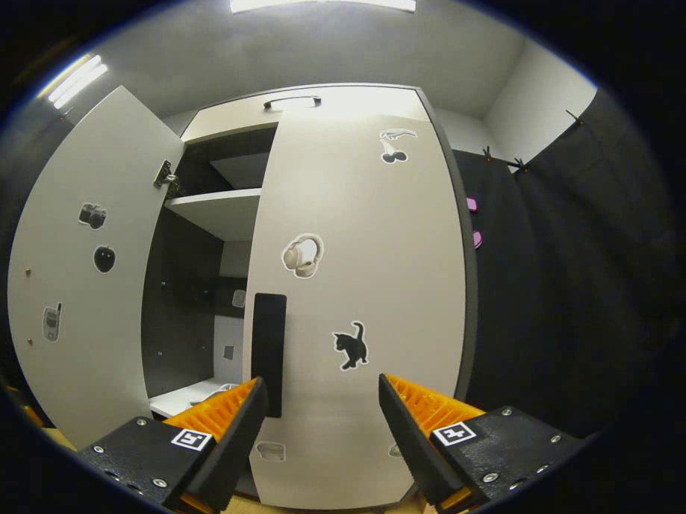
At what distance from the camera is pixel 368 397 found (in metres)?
0.221

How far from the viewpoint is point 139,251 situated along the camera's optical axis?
29.7 cm

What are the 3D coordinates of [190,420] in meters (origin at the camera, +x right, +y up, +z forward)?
(-0.070, -0.089, 0.070)

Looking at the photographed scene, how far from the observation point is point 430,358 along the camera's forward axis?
23.2 cm

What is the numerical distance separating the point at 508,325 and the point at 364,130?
0.789m

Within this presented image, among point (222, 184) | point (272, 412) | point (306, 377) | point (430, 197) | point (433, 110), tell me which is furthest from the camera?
point (222, 184)

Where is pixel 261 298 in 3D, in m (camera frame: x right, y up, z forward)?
(-0.076, -0.044, 0.212)

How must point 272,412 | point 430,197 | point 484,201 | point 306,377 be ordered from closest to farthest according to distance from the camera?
point 272,412 → point 306,377 → point 430,197 → point 484,201

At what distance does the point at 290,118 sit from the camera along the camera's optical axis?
1.149 ft

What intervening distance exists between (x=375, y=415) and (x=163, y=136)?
0.607 metres

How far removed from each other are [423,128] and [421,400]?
0.409 m

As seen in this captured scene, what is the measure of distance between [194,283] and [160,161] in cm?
32.3

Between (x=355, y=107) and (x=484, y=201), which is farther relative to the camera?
(x=484, y=201)

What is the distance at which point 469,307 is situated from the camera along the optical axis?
0.809 ft

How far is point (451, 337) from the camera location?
23.7 cm

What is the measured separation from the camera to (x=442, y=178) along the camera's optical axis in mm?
295

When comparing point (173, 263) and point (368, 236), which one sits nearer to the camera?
point (368, 236)

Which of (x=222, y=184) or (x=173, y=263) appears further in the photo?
(x=222, y=184)

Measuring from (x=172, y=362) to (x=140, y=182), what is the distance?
42.1cm

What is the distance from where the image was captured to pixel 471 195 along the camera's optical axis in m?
0.803

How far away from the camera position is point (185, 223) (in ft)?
1.428

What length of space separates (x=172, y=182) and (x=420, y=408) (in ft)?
1.700

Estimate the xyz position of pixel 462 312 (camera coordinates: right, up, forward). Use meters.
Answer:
(0.140, -0.070, 0.245)
